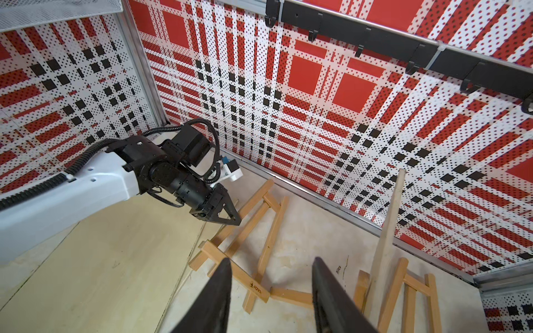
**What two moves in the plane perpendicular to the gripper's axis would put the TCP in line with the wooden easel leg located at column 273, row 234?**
Right by 1.0 centimeters and down by 30.4 centimeters.

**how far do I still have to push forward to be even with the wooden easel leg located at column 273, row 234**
31.8 centimeters.

